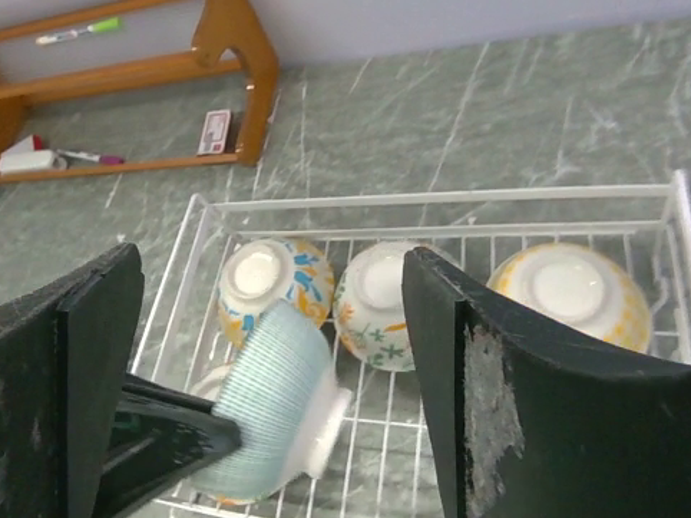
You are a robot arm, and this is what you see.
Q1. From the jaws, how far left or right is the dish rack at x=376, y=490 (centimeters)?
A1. right: 7.2

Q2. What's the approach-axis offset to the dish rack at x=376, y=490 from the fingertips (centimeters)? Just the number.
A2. 2.0

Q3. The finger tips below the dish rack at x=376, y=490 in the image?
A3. no

